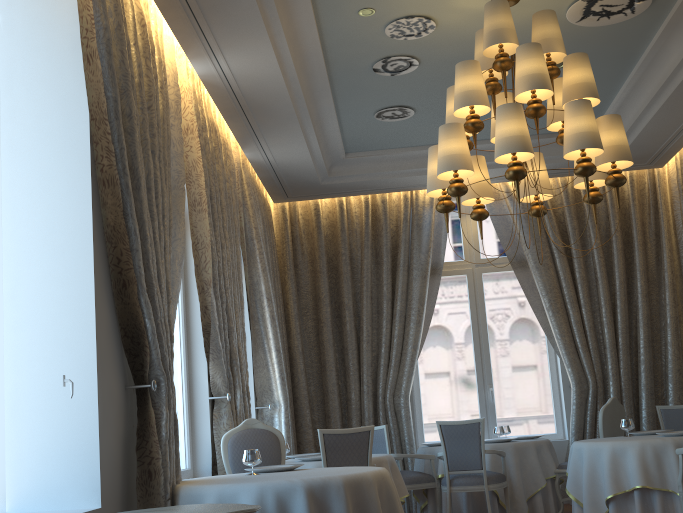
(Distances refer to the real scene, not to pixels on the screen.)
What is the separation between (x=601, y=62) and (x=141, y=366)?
5.40 metres

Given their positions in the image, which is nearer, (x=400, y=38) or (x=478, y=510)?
(x=400, y=38)

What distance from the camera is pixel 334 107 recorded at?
8.97 meters

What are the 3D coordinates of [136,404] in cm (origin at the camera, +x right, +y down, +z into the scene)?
(-130, 94, 554)

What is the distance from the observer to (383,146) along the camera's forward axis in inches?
411

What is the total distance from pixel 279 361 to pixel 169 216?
3871 mm

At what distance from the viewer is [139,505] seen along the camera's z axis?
5093 millimetres

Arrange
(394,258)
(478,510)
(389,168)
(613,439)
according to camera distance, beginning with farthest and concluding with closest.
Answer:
(394,258), (389,168), (478,510), (613,439)

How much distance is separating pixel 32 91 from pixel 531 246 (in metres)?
7.36

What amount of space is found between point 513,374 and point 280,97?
11172 mm

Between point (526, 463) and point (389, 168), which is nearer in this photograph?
point (526, 463)

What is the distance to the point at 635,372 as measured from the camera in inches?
435

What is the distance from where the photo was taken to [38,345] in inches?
194

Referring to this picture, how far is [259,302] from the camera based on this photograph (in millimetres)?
9882

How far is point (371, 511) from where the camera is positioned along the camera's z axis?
5.21 metres

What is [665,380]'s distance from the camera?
1101 centimetres

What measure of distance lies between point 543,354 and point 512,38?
40.4 ft

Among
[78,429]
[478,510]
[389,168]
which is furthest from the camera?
[389,168]

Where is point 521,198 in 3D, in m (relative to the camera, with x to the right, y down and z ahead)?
(1.40, -0.45, 6.98)

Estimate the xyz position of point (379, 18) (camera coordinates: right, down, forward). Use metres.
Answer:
(0.30, -1.90, 7.20)

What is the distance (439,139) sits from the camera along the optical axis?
620 centimetres

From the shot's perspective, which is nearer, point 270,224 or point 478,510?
point 478,510

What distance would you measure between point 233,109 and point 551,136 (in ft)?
13.5
